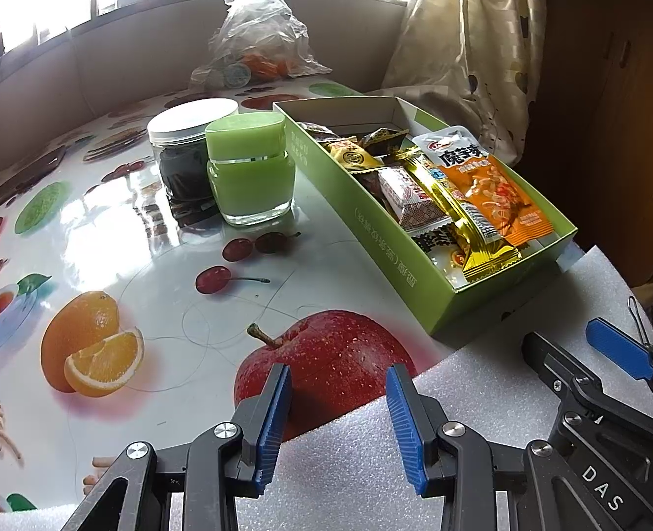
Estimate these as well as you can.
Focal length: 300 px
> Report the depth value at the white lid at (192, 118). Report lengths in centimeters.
17.8cm
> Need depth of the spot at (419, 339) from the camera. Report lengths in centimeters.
14.3cm
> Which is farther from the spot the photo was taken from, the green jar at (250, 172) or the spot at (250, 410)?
the green jar at (250, 172)
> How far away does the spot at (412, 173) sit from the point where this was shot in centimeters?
19.9cm
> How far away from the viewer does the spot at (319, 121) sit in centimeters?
28.9cm
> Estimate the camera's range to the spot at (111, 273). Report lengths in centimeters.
15.8cm
